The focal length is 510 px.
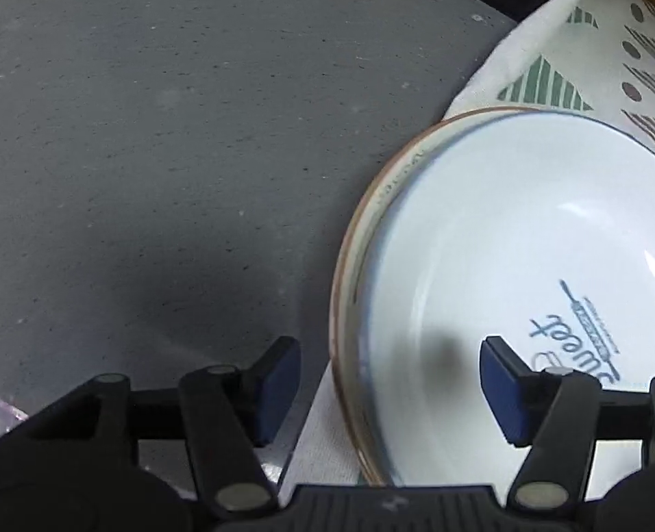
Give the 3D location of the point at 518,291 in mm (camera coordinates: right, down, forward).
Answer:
(73, 10, 187)

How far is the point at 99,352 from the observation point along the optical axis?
0.565ft

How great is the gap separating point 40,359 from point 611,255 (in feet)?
0.769

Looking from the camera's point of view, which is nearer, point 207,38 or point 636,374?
point 636,374

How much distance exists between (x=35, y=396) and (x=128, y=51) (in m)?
0.148

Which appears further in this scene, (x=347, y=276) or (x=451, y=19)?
(x=451, y=19)

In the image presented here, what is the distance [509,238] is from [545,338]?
42 millimetres

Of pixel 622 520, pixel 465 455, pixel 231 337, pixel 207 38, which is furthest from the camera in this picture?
pixel 207 38

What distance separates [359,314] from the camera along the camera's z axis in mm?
156

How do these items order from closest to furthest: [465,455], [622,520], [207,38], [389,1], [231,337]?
[622,520] → [465,455] → [231,337] → [207,38] → [389,1]

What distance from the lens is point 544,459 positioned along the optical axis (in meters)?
0.068

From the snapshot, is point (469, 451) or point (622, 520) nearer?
point (622, 520)

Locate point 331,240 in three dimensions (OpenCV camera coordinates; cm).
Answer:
(0.2, -1.0, 20.4)

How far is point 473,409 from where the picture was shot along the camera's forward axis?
0.168 meters

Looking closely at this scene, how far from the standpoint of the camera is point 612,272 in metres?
0.197

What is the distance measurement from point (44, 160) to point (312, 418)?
0.145 metres

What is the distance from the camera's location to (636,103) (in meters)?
0.272

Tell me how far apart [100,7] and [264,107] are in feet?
0.323

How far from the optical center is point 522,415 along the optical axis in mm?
103

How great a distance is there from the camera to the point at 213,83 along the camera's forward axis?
20.8cm

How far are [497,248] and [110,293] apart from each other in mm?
146

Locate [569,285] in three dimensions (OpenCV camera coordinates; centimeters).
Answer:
(9.8, 0.9, 19.3)

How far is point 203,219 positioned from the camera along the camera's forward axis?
194 millimetres
